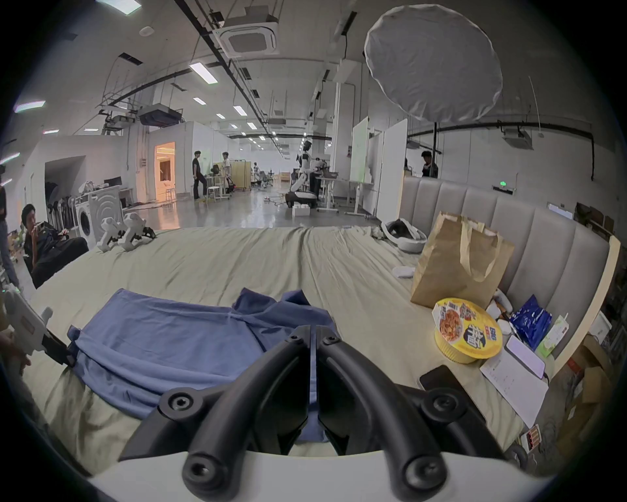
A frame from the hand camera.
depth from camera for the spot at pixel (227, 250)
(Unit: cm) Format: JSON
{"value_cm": 68.4}
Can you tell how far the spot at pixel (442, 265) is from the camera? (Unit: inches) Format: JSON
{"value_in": 14.5}
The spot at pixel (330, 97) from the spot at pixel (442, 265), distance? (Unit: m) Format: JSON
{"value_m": 7.463}
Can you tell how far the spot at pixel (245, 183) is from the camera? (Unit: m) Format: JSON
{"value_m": 6.254}
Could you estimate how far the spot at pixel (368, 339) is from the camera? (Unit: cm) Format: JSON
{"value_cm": 34.0}
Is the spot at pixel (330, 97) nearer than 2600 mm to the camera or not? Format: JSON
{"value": false}
